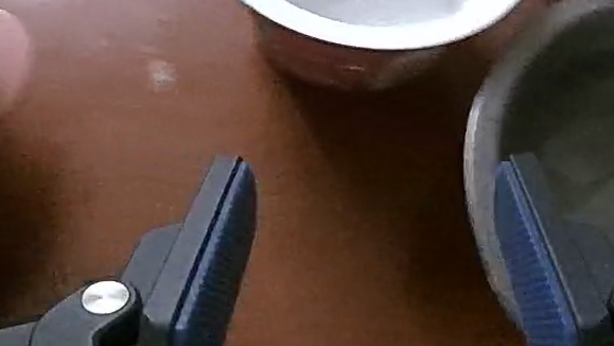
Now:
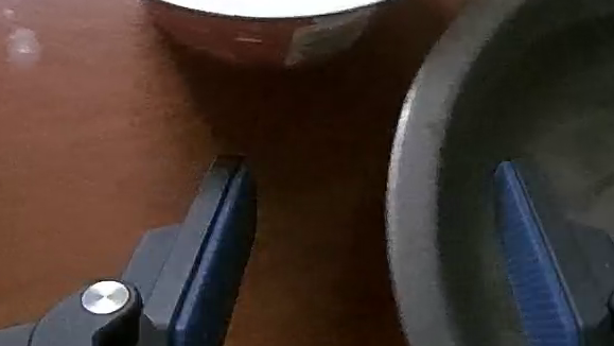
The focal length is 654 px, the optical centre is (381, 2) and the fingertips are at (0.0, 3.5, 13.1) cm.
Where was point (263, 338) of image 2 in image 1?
[352, 327]
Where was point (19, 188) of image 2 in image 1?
[165, 183]
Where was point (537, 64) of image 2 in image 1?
[560, 86]
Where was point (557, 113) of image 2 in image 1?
[574, 124]
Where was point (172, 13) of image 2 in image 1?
[296, 43]
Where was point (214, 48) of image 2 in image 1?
[320, 75]
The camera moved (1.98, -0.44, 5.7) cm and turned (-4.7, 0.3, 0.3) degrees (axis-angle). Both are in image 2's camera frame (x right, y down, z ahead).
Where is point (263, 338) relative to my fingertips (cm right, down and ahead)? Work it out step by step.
Same point in image 1: (352, 327)
Lens distortion: too large to triangulate
Depth by eye ≈ 12.8 cm
Right of the camera ≈ -2.6 cm
Down from the camera ≈ 7.3 cm
Offset = (right, down, depth) − fingertips = (-2.6, 7.3, 12.8) − (0.0, 3.5, 13.1) = (-2.6, 3.8, -0.3) cm
If I closed now, would that point be between the fingertips? no
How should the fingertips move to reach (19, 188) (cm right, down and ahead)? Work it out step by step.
Same point in image 1: (165, 183)
Lens distortion: too large to triangulate
Depth by eye ≈ 13.6 cm
Right of the camera ≈ -8.8 cm
Down from the camera ≈ 4.5 cm
Offset = (right, down, depth) − fingertips = (-8.8, 4.5, 13.6) − (0.0, 3.5, 13.1) = (-8.8, 1.0, 0.5) cm
If I closed now, would that point be between the fingertips? no
